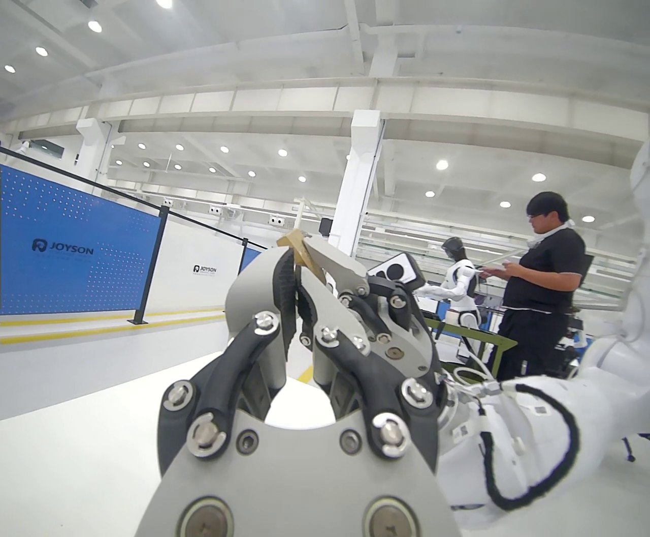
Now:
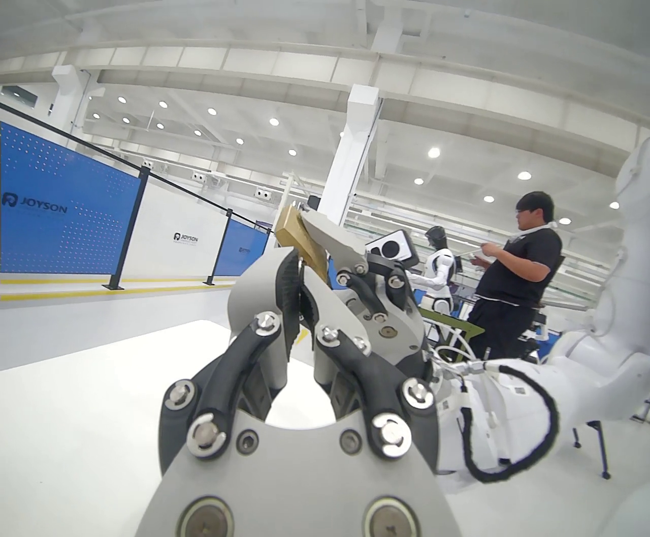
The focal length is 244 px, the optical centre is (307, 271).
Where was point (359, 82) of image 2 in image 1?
[361, 107]
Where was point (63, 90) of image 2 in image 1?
[87, 141]
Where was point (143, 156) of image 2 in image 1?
[163, 196]
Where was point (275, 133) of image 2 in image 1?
[285, 163]
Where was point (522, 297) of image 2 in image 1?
[553, 303]
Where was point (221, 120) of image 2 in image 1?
[233, 156]
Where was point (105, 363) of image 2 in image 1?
[126, 399]
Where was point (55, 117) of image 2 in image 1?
[81, 166]
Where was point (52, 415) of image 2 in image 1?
[75, 452]
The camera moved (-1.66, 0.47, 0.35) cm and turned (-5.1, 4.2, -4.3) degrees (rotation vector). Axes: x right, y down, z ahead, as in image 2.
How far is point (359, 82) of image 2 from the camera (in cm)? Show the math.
Match in image 1: (361, 107)
Lens distortion: too large to triangulate
Estimated depth ~ 387.1 cm
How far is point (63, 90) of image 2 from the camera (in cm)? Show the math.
Match in image 1: (87, 141)
Lens distortion: too large to triangulate
Estimated depth ~ 537.4 cm
